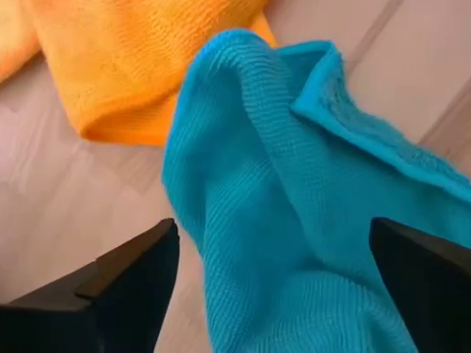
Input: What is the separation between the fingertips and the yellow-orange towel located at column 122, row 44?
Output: ~11.4 cm
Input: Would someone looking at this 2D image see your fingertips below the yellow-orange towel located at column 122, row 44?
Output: yes
